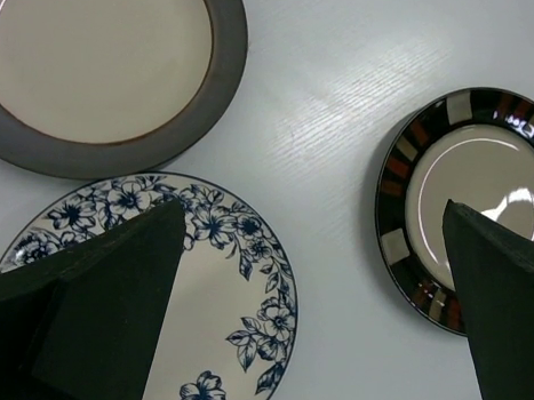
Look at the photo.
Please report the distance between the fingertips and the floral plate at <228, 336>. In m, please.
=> 0.249m
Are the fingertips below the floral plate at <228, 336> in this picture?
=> no
